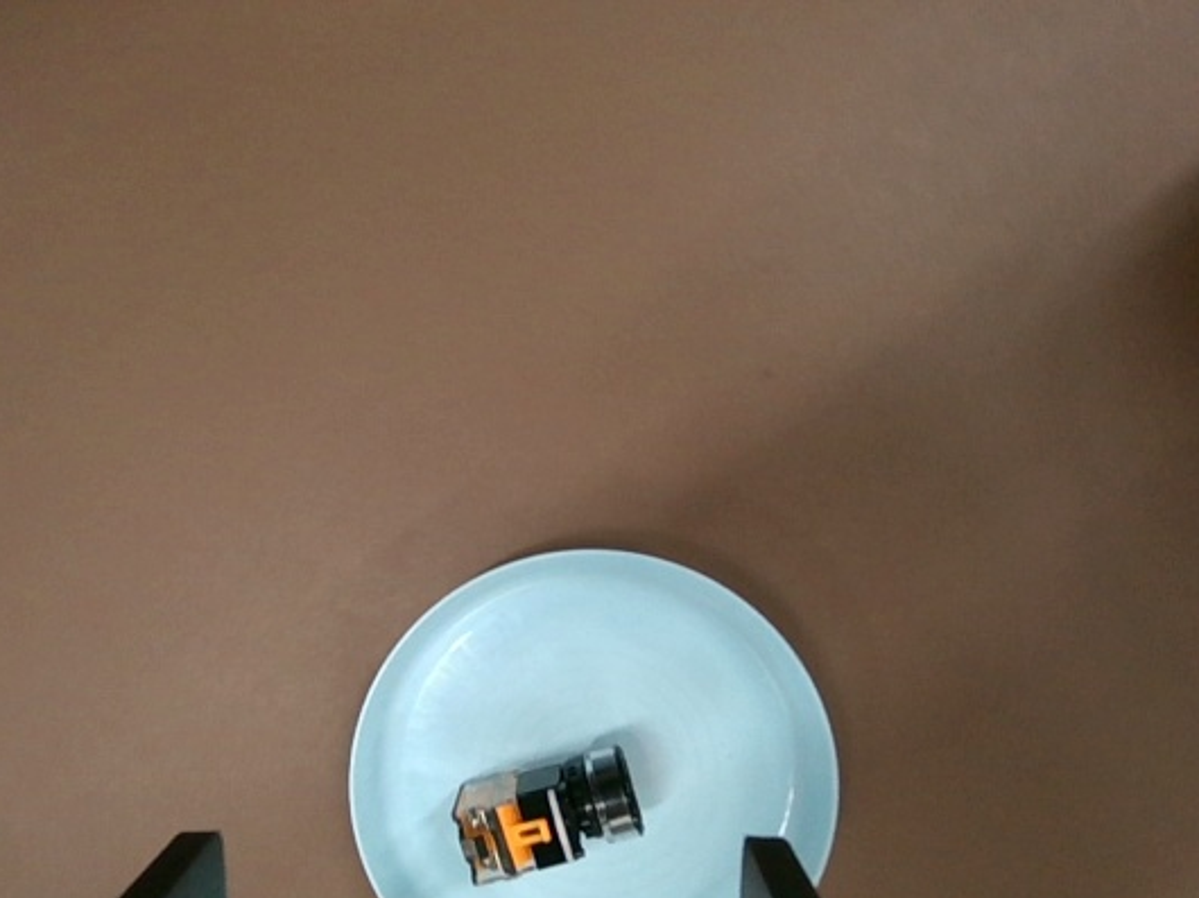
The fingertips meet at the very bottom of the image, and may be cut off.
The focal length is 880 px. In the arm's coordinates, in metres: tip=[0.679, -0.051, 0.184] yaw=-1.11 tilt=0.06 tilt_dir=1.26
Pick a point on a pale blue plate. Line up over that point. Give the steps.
Pale blue plate: pixel (564, 654)
Spot straight below the gripper: (534, 692)
Gap right in the image ≈ 0.012 m
Gap up in the image ≈ 0.015 m
Image right, in the arm's axes = (cos(yaw), sin(yaw)) = (cos(-1.11), sin(-1.11)) = (0.445, -0.896)
Image up, in the arm's axes = (-sin(yaw), cos(yaw)) = (0.896, 0.445)
Move = gap right * image right + gap up * image up = 0.012 * (0.445, -0.896) + 0.015 * (0.896, 0.445) = (0.019, -0.004) m
Goal = tip + move = (0.679, -0.051) + (0.019, -0.004) = (0.698, -0.055) m
Length of the move = sqrt(0.019^2 + (-0.004)^2) = 0.019 m
Lined up already (within 0.02 m)? 0.019 < 0.02, so yes
